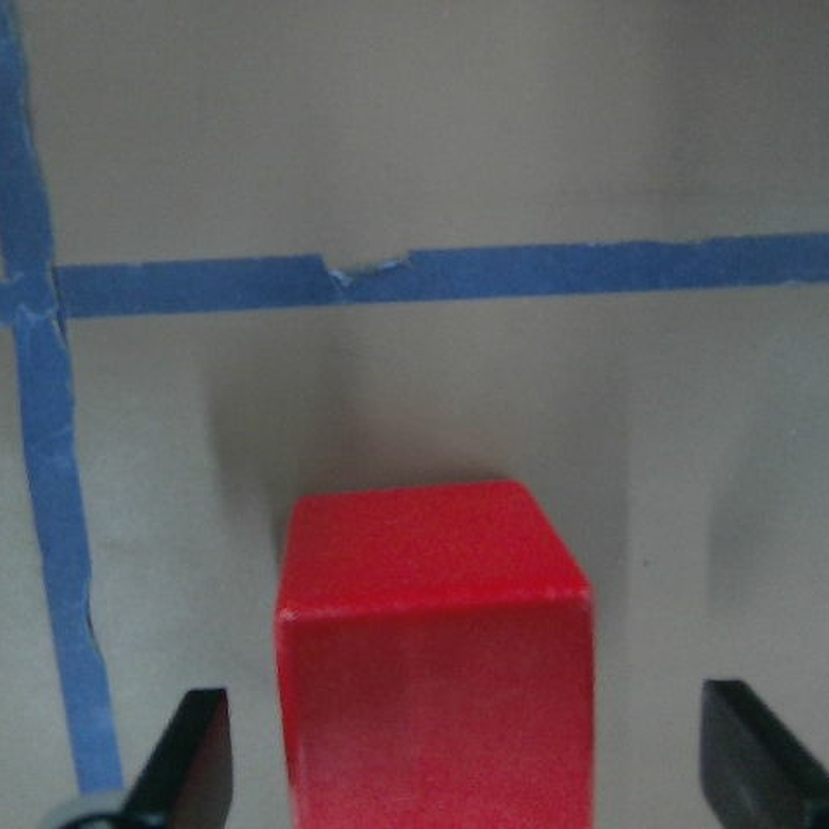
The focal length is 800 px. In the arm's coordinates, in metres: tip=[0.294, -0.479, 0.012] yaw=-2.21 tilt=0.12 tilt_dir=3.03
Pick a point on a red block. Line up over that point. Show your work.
Red block: at (434, 622)
Where the gripper would land: (461, 709)
Gap right in the picture ≈ -0.009 m
Gap up in the picture ≈ 0.036 m
Picture right, in the arm's axes = (cos(yaw), sin(yaw)) = (cos(-2.21), sin(-2.21)) = (-0.597, -0.803)
Picture up, in the arm's axes = (-sin(yaw), cos(yaw)) = (0.803, -0.597)
Move = gap right × picture right + gap up × picture up = -0.009 × (-0.597, -0.803) + 0.036 × (0.803, -0.597) = (0.034, -0.014) m
Target = tip + move = (0.294, -0.479) + (0.034, -0.014) = (0.328, -0.493) m
Distance to move = √(0.034² + (-0.014)²) = 0.037 m
Lined up before the move (within 0.02 m)? 0.037 ≥ 0.02, so no
